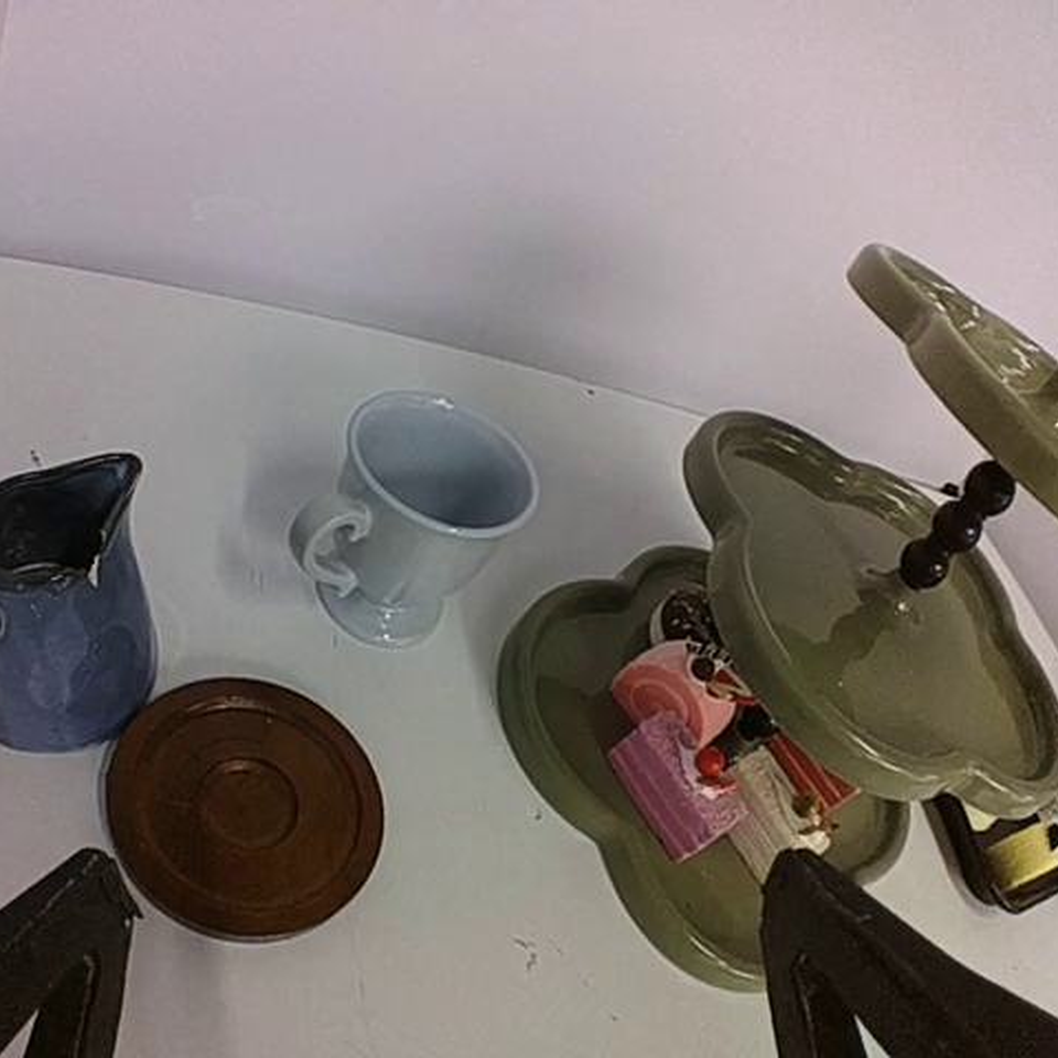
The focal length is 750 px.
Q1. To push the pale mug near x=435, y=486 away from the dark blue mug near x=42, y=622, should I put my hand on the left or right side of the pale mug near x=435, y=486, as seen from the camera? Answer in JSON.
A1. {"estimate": "left"}

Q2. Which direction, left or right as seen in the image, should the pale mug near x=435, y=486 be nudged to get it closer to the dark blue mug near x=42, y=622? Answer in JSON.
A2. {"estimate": "left"}

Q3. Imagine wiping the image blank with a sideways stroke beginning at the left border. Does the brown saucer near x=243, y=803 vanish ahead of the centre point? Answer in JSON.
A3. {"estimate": "yes"}

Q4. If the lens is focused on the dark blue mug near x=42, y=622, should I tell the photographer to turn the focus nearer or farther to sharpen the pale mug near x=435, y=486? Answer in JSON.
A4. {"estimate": "farther"}

